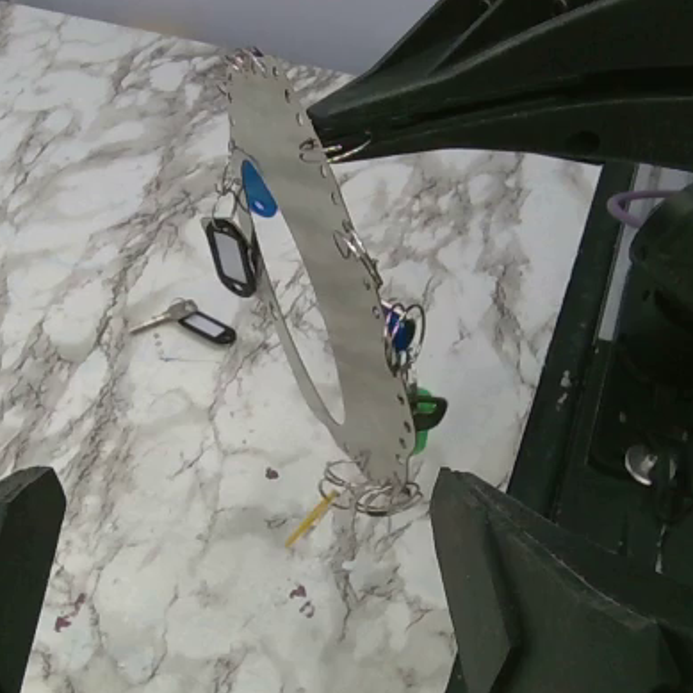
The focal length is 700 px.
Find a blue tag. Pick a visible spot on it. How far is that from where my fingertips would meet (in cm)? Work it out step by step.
Where the fingertips would meet: at (244, 487), depth ≈ 14.9 cm
Blue tag: at (260, 202), depth ≈ 24.4 cm
Ahead = object depth − fingertip depth = 24.4 − 14.9 = 9.5 cm
Right of the fingertips ≈ 0.1 cm
Down from the fingertips ≈ -8.7 cm
Straight-line distance = √(ahead² + right² + down²) = √(9.5² + 0.1² + (-8.7)²) = 12.9 cm
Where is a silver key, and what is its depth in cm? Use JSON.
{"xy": [182, 309], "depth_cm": 52.8}
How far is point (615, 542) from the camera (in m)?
0.42
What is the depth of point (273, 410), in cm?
47.6
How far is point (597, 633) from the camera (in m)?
0.07
